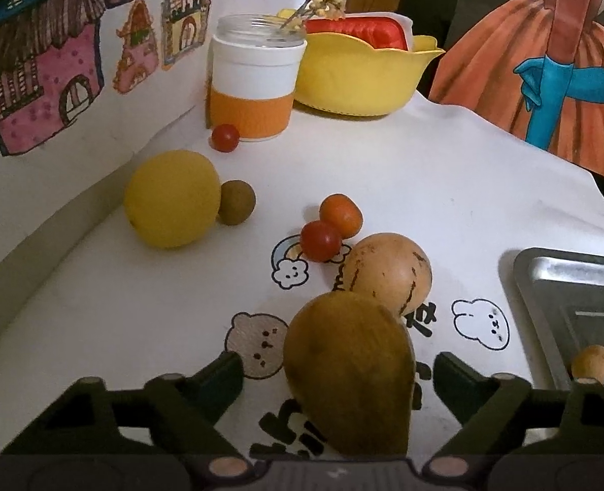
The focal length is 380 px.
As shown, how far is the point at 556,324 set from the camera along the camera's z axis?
209mm

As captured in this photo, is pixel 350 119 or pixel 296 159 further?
pixel 350 119

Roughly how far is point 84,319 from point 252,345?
0.303 ft

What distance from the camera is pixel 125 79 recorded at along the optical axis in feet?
0.650

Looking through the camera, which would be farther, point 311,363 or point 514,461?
point 311,363

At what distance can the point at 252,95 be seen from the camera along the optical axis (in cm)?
30.6

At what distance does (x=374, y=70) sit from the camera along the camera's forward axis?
34.1 cm

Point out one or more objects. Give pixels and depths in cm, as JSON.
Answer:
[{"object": "brown-green mango-shaped fruit", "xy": [350, 371], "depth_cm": 12.1}, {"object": "yellow bowl", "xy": [361, 72], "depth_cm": 34.4}, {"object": "tan striped fruit", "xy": [389, 272], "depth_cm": 18.3}, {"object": "yellow round fruit", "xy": [173, 199], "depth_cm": 19.6}, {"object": "red tomato", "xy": [225, 138], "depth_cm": 31.1}, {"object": "small orange fruit", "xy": [341, 215], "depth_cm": 23.1}]

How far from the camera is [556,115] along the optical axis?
667 mm

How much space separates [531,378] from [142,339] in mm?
212

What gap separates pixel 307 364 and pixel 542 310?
17.2 centimetres

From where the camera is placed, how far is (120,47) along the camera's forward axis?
18.0cm

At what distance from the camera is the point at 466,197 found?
32.0 centimetres

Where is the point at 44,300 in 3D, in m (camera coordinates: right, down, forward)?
(-0.146, 0.028, 0.175)

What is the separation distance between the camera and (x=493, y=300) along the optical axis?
0.223 m

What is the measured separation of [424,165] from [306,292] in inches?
8.39

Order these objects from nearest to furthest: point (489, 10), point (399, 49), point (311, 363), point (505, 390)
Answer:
point (505, 390), point (311, 363), point (399, 49), point (489, 10)

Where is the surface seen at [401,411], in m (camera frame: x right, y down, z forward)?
(0.035, 0.059, 0.122)
